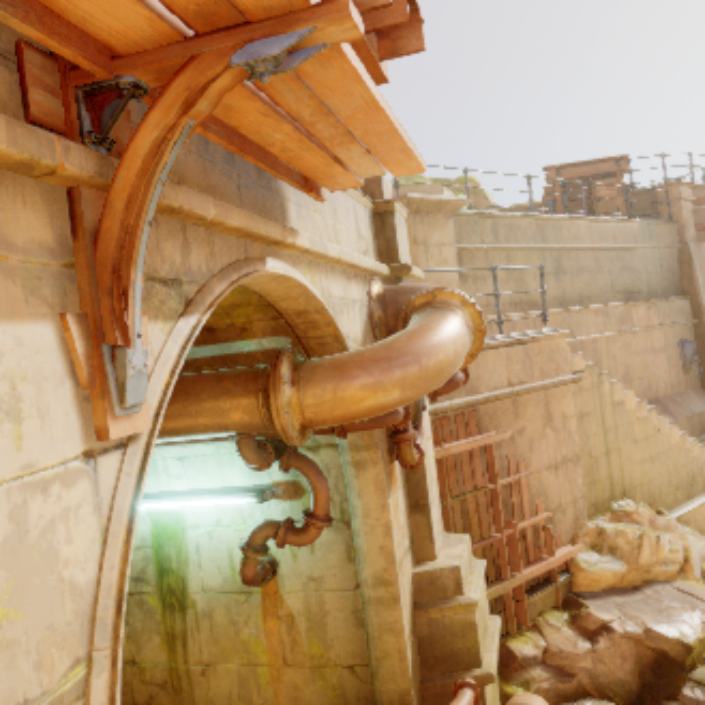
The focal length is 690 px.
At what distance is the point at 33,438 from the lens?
1967mm

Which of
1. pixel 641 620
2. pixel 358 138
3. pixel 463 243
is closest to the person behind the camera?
pixel 358 138

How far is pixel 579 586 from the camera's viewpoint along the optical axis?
9.70 m

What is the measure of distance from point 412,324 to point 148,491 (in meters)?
3.10

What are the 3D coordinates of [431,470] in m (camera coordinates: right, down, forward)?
(0.84, 1.25, 7.31)

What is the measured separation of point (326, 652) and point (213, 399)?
9.03 feet

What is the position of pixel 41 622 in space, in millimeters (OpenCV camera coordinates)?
(-872, 757, 1919)

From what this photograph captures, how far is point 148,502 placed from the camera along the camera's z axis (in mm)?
6407

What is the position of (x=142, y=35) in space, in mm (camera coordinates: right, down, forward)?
(-639, -966, 2071)

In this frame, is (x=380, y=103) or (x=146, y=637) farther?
(x=146, y=637)

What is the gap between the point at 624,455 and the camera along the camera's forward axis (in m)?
11.3

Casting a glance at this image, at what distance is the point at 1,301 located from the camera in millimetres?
1905

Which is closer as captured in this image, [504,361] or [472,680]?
[472,680]

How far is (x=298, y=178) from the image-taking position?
13.0ft

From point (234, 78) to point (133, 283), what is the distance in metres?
0.75

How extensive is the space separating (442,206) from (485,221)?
2.23 meters

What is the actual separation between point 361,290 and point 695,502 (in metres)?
9.37

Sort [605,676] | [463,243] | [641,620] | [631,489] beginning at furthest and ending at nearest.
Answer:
[463,243]
[631,489]
[641,620]
[605,676]

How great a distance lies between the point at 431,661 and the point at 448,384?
265 centimetres

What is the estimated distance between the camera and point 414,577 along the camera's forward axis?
6.68 meters

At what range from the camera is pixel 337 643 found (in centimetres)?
616

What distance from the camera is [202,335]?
530cm

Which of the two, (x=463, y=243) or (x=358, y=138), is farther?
(x=463, y=243)
